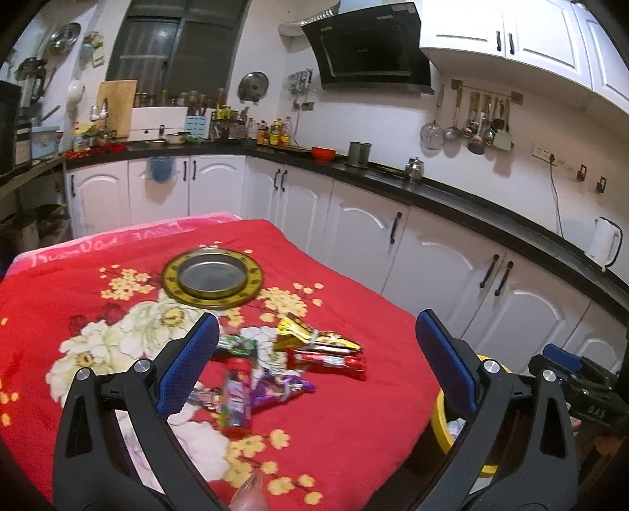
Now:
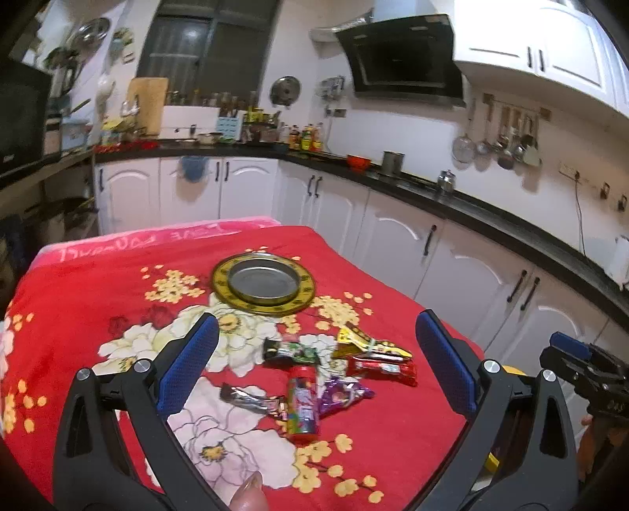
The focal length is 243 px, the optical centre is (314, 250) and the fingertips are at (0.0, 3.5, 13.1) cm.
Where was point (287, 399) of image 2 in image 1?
[222, 392]
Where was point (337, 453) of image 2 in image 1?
[271, 449]
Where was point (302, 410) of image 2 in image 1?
[232, 402]
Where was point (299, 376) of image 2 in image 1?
[232, 368]
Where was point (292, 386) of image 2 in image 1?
[226, 378]
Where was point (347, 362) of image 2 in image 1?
[287, 354]
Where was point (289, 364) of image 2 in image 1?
[225, 356]
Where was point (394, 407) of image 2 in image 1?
[336, 402]
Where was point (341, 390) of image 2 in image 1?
[273, 383]
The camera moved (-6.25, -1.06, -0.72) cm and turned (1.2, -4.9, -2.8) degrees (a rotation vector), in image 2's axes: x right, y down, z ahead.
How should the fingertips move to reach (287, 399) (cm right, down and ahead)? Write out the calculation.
Same point in image 1: (222, 392)
Lens distortion: too large to triangulate
Depth ≈ 23.4 cm
Right of the camera ≈ -3.0 cm
Down from the camera ≈ 16.9 cm
From the fingertips = (right, down, depth) - fingertips = (-3.0, 16.9, 23.4) - (0.0, 3.5, 13.1) = (-3.0, 13.4, 10.3) cm
If I closed now, would that point be between the fingertips? no
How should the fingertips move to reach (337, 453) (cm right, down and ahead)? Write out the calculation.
Same point in image 1: (271, 449)
Lens distortion: too large to triangulate
Depth ≈ 18.9 cm
Right of the camera ≈ 2.4 cm
Down from the camera ≈ 21.6 cm
From the fingertips = (right, down, depth) - fingertips = (2.4, 21.6, 18.9) - (0.0, 3.5, 13.1) = (2.4, 18.1, 5.8) cm
If I closed now, would that point be between the fingertips? no
